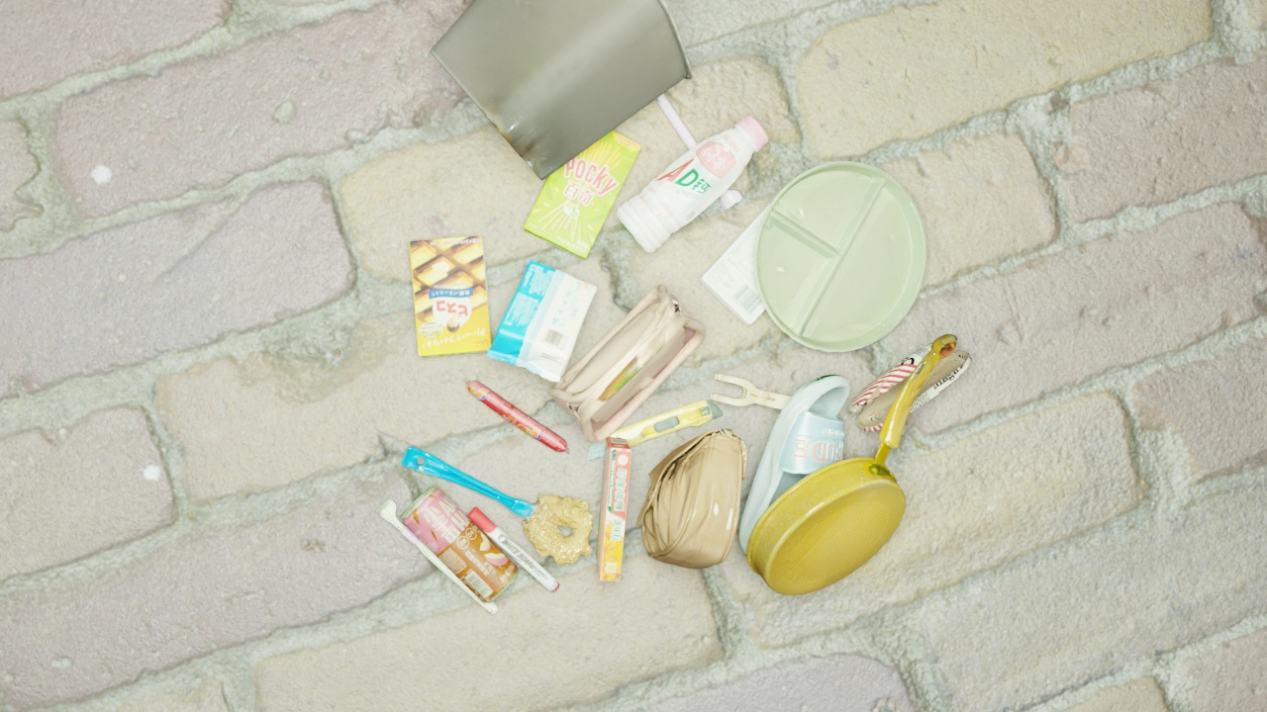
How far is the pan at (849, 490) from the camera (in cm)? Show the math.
Edge pixels: (956, 344), (746, 555)
Actual size across the view ≈ 34.0 cm
Apparent size = √((956 - 746)² + (555 - 344)²) = 298 px
Focal length ≈ 910 px
Distance from the camera = focal length × actual size / apparent size = 910 × 34.0 / 298 = 103.8 cm
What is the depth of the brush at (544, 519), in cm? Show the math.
Edge pixels: (401, 464), (592, 523)
Actual size across the view ≈ 24.0 cm
Apparent size = √((592 - 401)² + (523 - 464)²) = 200 px
Distance from the camera = focal length × actual size / apparent size = 910 × 24.0 / 200 = 109.2 cm
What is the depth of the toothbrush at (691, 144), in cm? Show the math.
Edge pixels: (665, 95), (735, 206)
Actual size across the view ≈ 16.2 cm
Apparent size = √((735 - 665)² + (206 - 95)²) = 131 px
Distance from the camera = focal length × actual size / apparent size = 910 × 16.2 / 131 = 112.5 cm
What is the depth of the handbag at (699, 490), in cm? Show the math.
Edge pixels: (705, 433), (704, 568)
Actual size across the view ≈ 15.3 cm
Apparent size = √((705 - 704)² + (568 - 433)²) = 135 px
Distance from the camera = focal length × actual size / apparent size = 910 × 15.3 / 135 = 103.1 cm
